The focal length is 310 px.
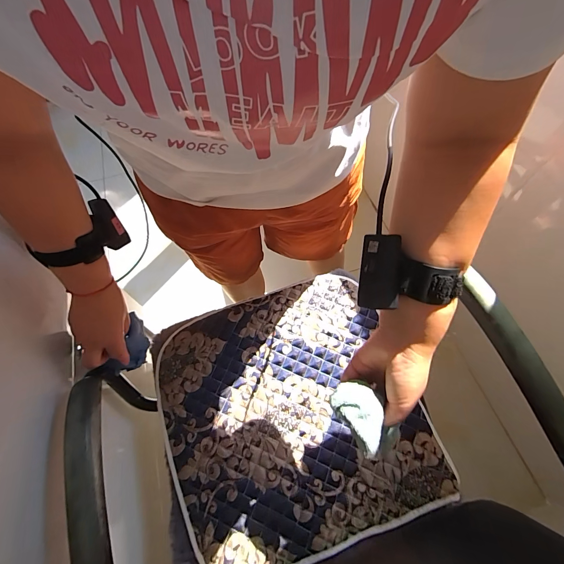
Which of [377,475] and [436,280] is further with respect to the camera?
[377,475]

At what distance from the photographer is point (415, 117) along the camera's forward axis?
0.269 meters

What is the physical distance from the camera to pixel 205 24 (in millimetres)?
146

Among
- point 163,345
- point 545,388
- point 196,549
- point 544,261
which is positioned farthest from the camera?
point 544,261

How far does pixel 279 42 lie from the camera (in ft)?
0.486

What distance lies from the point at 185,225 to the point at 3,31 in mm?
367

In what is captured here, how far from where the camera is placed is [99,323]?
429 mm

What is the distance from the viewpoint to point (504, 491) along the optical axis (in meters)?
0.938

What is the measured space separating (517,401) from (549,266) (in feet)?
2.594

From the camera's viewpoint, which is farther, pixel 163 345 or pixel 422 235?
pixel 163 345

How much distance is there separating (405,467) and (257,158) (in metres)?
0.540

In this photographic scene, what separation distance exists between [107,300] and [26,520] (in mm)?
538

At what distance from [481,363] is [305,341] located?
70.1cm

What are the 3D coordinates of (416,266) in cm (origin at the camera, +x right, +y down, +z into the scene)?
(12.5, -1.6, 29.9)

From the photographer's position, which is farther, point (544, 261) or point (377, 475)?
point (544, 261)

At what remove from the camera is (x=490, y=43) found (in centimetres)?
20.3

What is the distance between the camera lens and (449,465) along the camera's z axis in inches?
21.13

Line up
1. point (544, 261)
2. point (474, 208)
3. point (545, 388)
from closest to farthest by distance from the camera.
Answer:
point (474, 208) → point (545, 388) → point (544, 261)

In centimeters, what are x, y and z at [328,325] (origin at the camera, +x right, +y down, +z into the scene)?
(9.0, 8.6, 64.1)

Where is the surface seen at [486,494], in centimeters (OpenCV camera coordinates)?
(57.5, 59.9, 95.3)

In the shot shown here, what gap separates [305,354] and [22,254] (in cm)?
48.7

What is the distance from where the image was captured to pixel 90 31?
14.0 centimetres

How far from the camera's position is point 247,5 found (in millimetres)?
135
